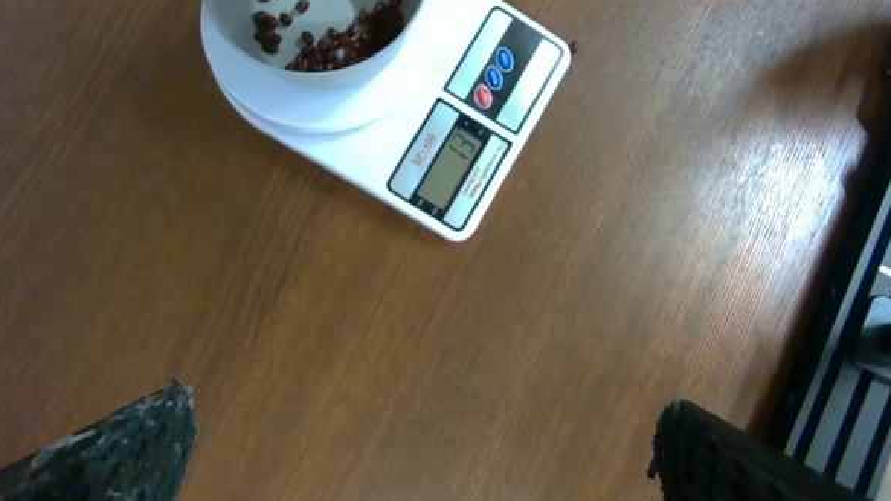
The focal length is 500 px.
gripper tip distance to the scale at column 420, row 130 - 242 mm
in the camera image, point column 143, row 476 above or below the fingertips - below
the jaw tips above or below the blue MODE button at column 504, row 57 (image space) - below
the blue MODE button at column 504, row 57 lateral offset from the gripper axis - right by 47 mm
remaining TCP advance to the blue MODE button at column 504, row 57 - 273 mm
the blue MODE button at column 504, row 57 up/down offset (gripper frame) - up by 41 mm
